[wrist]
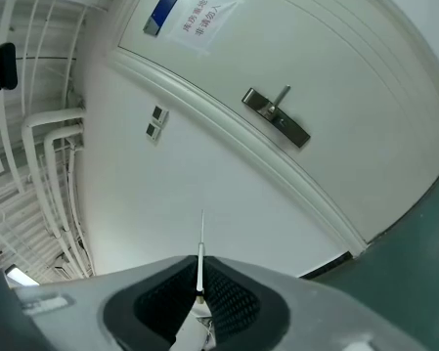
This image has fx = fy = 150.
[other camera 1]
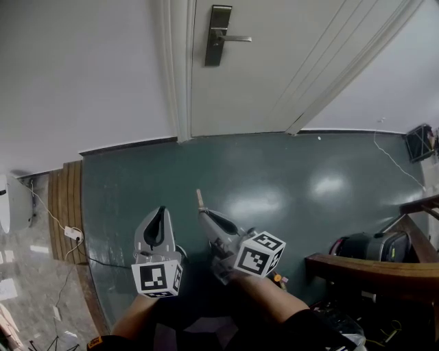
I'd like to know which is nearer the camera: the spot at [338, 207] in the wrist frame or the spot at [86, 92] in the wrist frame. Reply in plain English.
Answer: When the spot at [338, 207] in the wrist frame and the spot at [86, 92] in the wrist frame are compared by distance to the camera, the closer is the spot at [338, 207] in the wrist frame.
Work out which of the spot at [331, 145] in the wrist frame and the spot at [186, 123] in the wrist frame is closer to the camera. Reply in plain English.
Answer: Of the spot at [331, 145] in the wrist frame and the spot at [186, 123] in the wrist frame, the shallower in depth is the spot at [331, 145] in the wrist frame.
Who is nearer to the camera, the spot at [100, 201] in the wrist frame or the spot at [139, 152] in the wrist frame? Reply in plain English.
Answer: For the spot at [100, 201] in the wrist frame versus the spot at [139, 152] in the wrist frame, closer to the camera is the spot at [139, 152] in the wrist frame.
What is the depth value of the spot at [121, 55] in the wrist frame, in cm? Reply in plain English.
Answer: Measured from the camera, the spot at [121, 55] in the wrist frame is 63.5 centimeters away.
